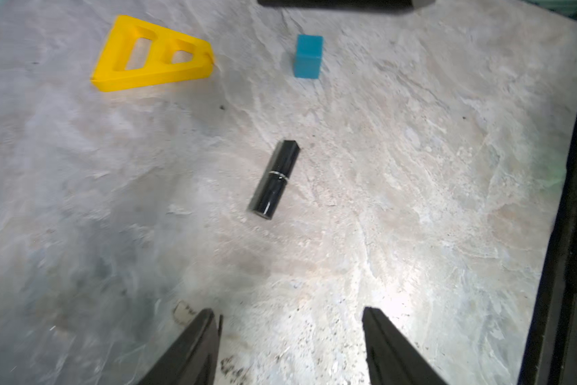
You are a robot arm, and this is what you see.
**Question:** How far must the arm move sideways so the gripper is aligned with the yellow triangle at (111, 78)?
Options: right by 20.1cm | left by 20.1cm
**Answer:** left by 20.1cm

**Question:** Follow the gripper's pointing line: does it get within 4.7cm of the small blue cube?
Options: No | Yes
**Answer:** No

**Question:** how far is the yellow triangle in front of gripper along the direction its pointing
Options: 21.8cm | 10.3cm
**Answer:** 21.8cm

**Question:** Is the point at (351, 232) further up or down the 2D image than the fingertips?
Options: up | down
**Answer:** up

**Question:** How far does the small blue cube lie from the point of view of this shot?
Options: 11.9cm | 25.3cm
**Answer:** 25.3cm

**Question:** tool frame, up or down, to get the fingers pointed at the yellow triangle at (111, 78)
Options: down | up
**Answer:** up

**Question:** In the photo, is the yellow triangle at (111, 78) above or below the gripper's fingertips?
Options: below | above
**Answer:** above

